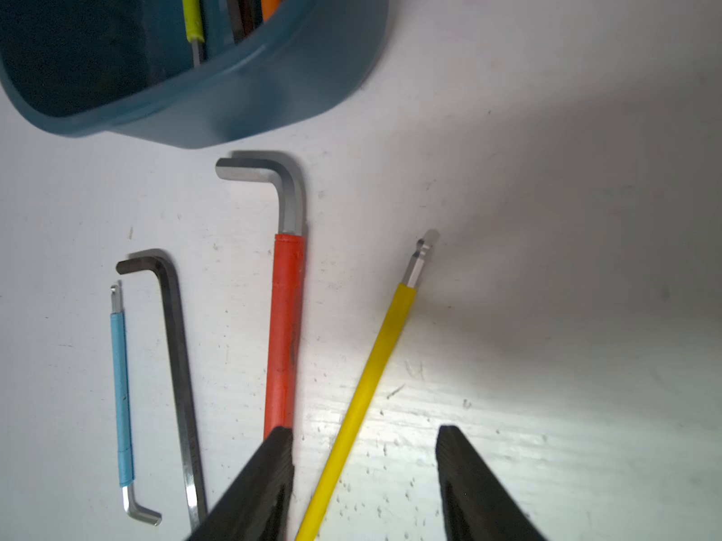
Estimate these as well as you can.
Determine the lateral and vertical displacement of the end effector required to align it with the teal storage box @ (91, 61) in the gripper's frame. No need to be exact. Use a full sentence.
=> Aiming the tool tip at the teal storage box without moving forward requires 13 cm to the left and 11 cm up.
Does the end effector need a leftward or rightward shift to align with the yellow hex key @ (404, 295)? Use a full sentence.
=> In the photo, the yellow hex key @ (404, 295) is found to the right of the gripper.
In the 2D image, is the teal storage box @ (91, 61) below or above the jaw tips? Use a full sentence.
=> The teal storage box @ (91, 61) appears above the jaw tips in the 2D image.
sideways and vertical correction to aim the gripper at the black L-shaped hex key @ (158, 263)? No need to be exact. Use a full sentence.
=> The in-plane displacement between the gripper axis and the black L-shaped hex key @ (158, 263) amounts to 12 cm to the left and 1 cm up.
